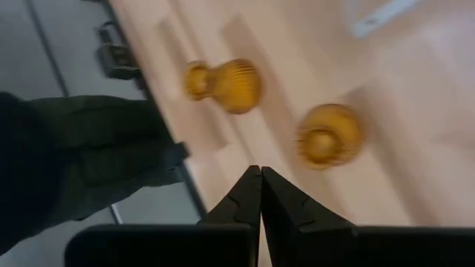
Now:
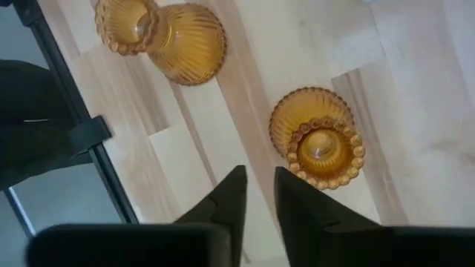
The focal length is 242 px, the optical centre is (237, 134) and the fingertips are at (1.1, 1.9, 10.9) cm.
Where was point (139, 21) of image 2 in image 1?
[204, 79]
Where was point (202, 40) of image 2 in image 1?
[245, 83]
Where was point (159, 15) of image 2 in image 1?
[216, 72]
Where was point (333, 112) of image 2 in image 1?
[342, 118]
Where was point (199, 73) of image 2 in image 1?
[245, 105]
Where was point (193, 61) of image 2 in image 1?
[240, 98]
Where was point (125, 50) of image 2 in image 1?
[197, 98]
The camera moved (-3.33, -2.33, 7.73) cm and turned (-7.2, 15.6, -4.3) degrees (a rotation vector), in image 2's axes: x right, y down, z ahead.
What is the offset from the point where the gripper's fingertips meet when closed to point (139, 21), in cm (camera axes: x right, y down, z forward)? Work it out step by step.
Same point in image 1: (204, 79)
Lens distortion: small
Without the rotation = (204, 79) rotated by (7.2, -15.6, 4.3) degrees = (136, 35)
Shift in y = 35 - 21 = 14 px
Pixels from centre = 35 - 134 = -99 px
Depth = (focal length · move down - pixels from centre · move ahead) / shift = (242 · (-2.33) - (-99) · 7.73) / 14 = (-563.86 - (-765.27)) / 14 = 201.41 / 14 = 14.4 cm
Right of the camera = (x - centre x) · depth / focal length = (139 - 237) · 14.4 / 242 = -5.8 cm
Down from the camera = (y - centre y) · depth / focal length = (21 - 134) · 14.4 / 242 = -6.7 cm
Offset = (right, down, depth) - fingertips = (-5.8, -6.7, 14.4) - (1.1, 1.9, 10.9) = (-6.9, -8.6, 3.5) cm
Between the fingers? no
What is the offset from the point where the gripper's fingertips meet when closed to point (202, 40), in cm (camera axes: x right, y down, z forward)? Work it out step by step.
Same point in image 1: (245, 83)
Lens distortion: small
Without the rotation = (245, 83) rotated by (7.2, -15.6, 4.3) degrees = (182, 46)
Shift in x = 182 - 202 = -20 px
Pixels from centre = 182 - 237 = -55 px
Depth = (focal length · move right - pixels from centre · move ahead) / shift = (242 · (-3.33) - (-55) · 7.73) / (-20) = (-805.86 - (-425.15)) / (-20) = -380.71 / (-20) = 19.0 cm
Right of the camera = (x - centre x) · depth / focal length = (202 - 237) · 19.0 / 242 = -2.7 cm
Down from the camera = (y - centre y) · depth / focal length = (40 - 134) · 19.0 / 242 = -7.4 cm
Offset = (right, down, depth) - fingertips = (-2.7, -7.4, 19.0) - (1.1, 1.9, 10.9) = (-3.8, -9.3, 8.1) cm
Between the fingers? no
